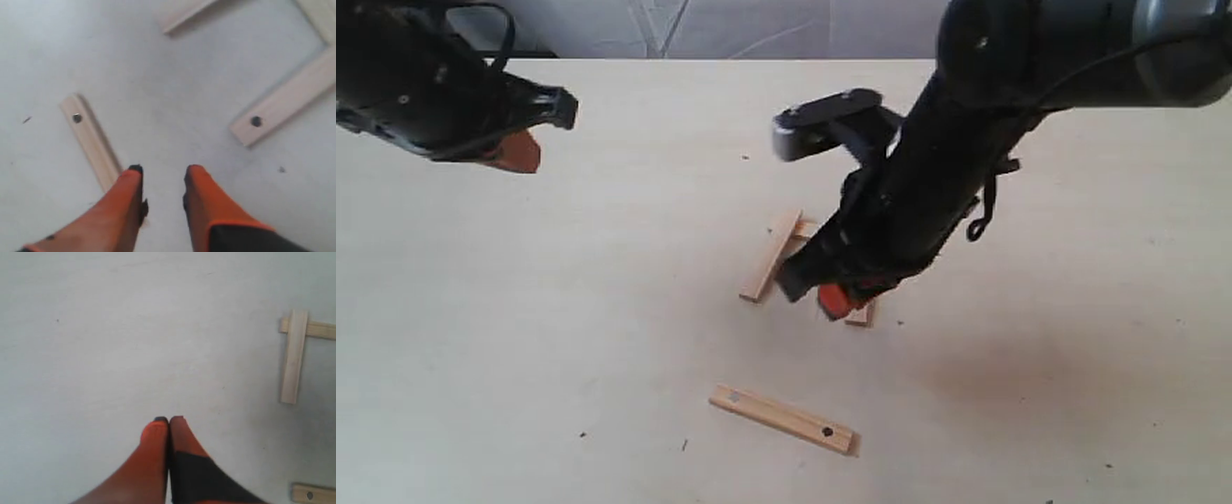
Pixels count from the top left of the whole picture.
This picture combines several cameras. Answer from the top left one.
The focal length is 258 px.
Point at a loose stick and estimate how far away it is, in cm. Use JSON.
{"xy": [90, 138], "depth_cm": 21.0}
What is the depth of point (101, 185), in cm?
21.1
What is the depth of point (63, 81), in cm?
21.2
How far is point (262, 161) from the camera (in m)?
0.187
